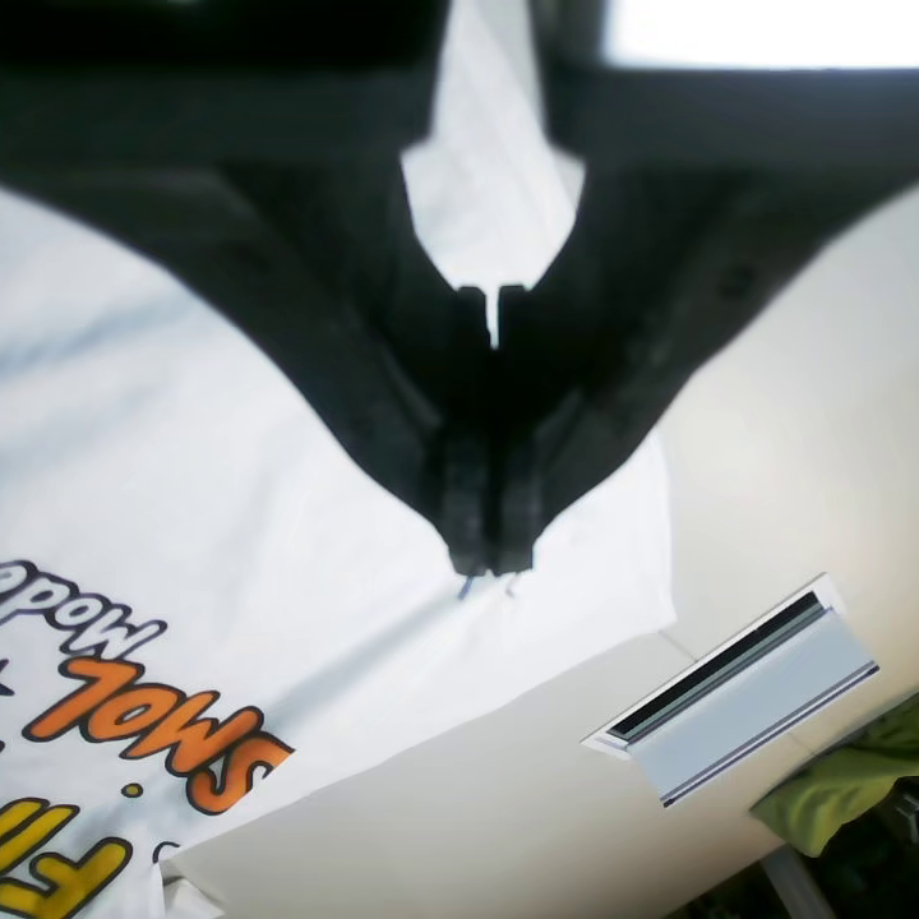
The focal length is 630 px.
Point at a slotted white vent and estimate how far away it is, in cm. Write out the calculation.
Pixel: (738, 694)
Edge pixels: (640, 767), (846, 625)
Span in pixels = √((846 - 640)² + (767 - 625)²) = 250 px
True span ≈ 25.0 cm
Distance = focal length · true span / span in pixels = 630 · 25.0 / 250 = 63.0 cm
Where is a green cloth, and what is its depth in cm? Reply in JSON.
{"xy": [877, 765], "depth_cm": 89.1}
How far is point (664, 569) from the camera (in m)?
0.44
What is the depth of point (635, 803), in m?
0.77
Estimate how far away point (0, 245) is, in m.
0.17
